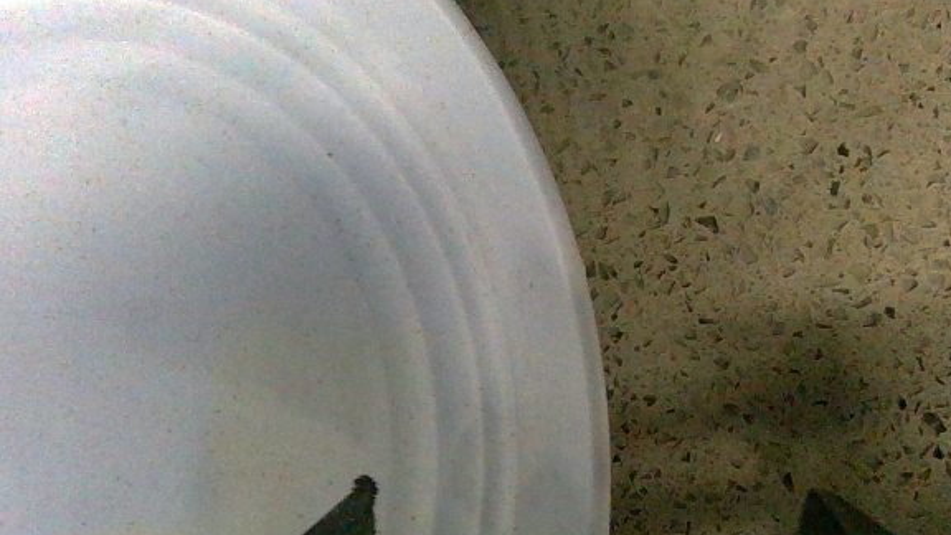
The blurred blue plate @ (250, 288): offset from the fingertips, in the hand frame, in millimeters? Tell me briefly. You'd move 59 mm to the left, 22 mm up and 34 mm forward.
